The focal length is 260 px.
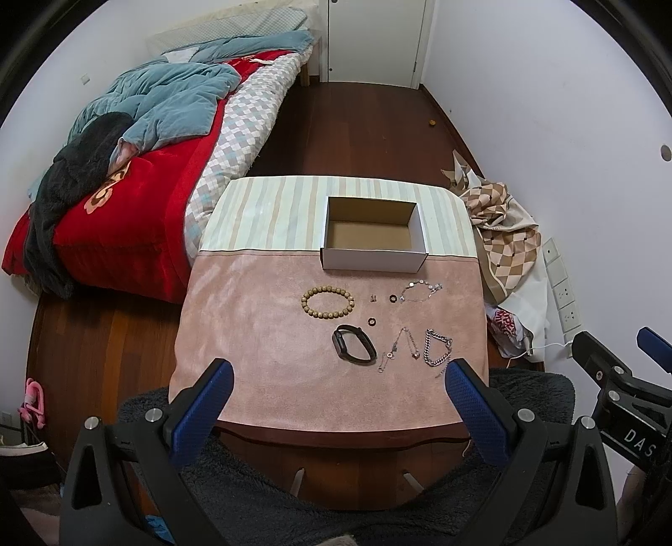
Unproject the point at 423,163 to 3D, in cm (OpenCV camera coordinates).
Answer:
(49.1, -70.0, 130.6)

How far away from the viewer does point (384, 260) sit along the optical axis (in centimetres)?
44.1

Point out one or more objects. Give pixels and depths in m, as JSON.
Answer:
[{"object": "pink mat", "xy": [261, 336], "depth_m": 0.416}]

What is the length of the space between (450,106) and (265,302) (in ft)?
6.193

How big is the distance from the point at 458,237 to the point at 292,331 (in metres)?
0.399

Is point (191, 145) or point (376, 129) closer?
point (191, 145)

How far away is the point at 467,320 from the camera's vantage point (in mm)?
437

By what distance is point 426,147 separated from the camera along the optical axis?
1.386m

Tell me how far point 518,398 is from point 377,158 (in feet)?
4.306

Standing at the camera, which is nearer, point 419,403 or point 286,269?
point 419,403

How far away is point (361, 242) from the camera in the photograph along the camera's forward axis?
50.2 cm

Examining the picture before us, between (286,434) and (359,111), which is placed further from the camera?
(359,111)

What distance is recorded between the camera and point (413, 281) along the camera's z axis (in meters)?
0.469

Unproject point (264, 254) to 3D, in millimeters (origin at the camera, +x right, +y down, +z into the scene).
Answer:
(-142, -59, 485)

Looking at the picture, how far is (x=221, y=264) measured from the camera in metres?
0.472

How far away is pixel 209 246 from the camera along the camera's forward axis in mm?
489

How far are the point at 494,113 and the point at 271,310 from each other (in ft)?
4.633

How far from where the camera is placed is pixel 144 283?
23.81 inches
